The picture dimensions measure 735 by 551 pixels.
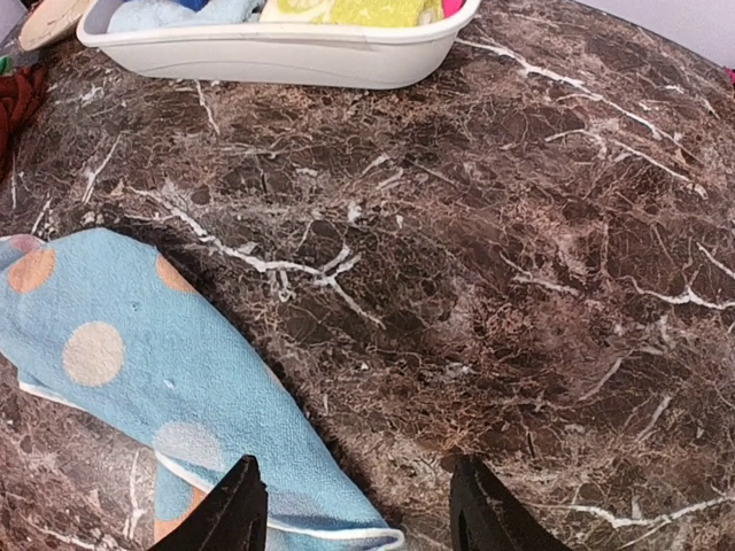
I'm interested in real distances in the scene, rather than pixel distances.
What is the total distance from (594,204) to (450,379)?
0.543 ft

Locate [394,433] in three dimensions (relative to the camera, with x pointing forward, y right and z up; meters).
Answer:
(0.218, 0.022, -0.092)

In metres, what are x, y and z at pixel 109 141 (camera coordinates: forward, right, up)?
(0.297, -0.226, 0.123)

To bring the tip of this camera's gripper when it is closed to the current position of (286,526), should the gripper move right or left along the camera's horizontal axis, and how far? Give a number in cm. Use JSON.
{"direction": "left", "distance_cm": 4.1}

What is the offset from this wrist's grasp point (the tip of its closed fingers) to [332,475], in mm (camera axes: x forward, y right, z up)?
(102, -14, -57)

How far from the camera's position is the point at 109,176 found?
0.285 m

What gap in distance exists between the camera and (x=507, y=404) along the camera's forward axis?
0.217 m

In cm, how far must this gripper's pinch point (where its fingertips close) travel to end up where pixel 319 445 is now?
12.2

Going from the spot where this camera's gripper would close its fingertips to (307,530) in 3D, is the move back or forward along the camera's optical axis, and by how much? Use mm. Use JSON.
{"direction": "forward", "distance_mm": 98}

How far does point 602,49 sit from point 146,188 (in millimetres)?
440

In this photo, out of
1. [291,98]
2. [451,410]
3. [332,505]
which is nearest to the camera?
[332,505]

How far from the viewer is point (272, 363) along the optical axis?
0.234 metres

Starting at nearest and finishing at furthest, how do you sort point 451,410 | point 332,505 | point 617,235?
point 332,505 → point 451,410 → point 617,235

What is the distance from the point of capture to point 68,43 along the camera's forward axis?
14.26 inches

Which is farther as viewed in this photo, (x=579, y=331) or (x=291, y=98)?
(x=291, y=98)

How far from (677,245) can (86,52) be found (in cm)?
63.9

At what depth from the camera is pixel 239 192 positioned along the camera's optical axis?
0.269 metres

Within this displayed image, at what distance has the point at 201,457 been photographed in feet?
0.648

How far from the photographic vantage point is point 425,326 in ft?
0.769

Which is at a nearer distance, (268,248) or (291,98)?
(268,248)

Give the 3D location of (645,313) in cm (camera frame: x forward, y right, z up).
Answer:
(22.4, 20.3, -2.6)

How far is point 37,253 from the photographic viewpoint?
0.745 ft

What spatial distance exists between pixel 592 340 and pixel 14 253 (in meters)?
0.431

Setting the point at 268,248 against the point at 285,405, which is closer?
the point at 285,405

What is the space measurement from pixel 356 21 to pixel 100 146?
252 millimetres

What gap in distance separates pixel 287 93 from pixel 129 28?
16.0 centimetres

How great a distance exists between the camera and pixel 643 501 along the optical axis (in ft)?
0.616
